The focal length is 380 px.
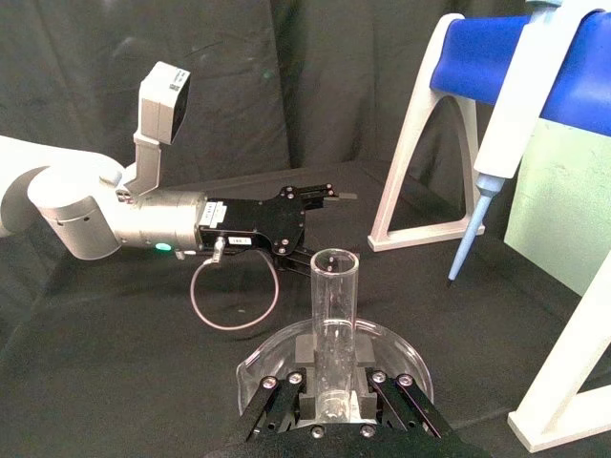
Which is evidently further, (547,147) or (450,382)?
(547,147)

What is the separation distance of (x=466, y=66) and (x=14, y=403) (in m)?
0.51

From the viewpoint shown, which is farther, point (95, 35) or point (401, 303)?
point (95, 35)

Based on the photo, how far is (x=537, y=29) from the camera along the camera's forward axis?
0.24 metres

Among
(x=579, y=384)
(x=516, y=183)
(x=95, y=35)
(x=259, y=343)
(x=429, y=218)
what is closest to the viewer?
(x=579, y=384)

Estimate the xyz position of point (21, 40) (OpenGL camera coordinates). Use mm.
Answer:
(-462, 309, -608)

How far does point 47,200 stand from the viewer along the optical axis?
1.047ft

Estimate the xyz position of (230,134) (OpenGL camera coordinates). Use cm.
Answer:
(-14.4, 18.6, -72.8)

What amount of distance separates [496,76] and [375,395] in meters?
0.30

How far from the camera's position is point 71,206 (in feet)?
1.06

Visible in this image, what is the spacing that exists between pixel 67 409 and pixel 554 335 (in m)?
0.45

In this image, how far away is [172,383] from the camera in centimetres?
33.3

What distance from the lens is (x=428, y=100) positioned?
42.2cm

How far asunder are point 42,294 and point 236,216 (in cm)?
29.2

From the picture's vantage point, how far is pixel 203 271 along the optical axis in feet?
1.57

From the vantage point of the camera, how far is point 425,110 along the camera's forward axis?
42.8 cm

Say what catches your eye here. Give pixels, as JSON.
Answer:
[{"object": "beaker", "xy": [256, 356]}, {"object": "test tube", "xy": [334, 316]}]

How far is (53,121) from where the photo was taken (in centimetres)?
67.5
